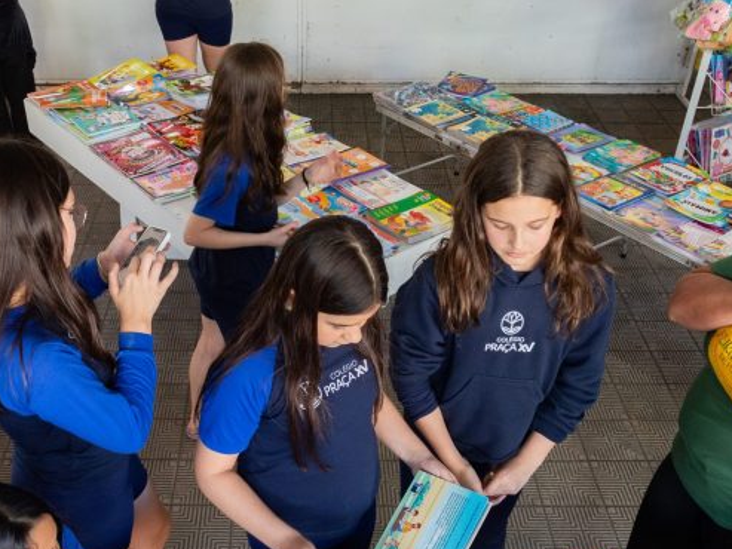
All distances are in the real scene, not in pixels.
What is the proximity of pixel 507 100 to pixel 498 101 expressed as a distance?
6 centimetres

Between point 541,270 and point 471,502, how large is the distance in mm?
559

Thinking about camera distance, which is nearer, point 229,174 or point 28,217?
point 28,217

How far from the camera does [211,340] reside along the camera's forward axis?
3180 mm

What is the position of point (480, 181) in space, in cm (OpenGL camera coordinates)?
(24, 20, -187)

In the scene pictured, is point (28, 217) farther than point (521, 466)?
No

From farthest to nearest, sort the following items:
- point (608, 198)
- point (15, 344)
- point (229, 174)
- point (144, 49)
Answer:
point (144, 49)
point (608, 198)
point (229, 174)
point (15, 344)

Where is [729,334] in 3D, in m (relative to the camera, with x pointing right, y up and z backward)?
(0.75, -0.13, -1.82)

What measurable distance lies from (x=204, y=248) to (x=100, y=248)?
1.79 m

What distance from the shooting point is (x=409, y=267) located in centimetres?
328

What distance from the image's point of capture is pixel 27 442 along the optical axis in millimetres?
1896

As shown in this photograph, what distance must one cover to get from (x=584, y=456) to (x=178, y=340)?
1.87m

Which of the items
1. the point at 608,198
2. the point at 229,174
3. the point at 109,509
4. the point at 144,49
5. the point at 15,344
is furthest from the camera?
the point at 144,49

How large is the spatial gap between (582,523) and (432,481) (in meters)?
1.59

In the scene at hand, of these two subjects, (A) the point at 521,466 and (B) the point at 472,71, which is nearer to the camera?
(A) the point at 521,466

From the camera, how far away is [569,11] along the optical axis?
6.18 meters

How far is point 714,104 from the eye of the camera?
4.99 metres

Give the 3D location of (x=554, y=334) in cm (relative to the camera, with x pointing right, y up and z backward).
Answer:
(43, -14, -199)

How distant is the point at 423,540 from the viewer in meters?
1.62

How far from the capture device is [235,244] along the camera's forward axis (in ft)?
9.09

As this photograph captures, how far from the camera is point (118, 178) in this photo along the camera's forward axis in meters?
3.51

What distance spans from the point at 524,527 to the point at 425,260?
4.88 ft

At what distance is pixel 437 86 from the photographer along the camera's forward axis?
4599 millimetres
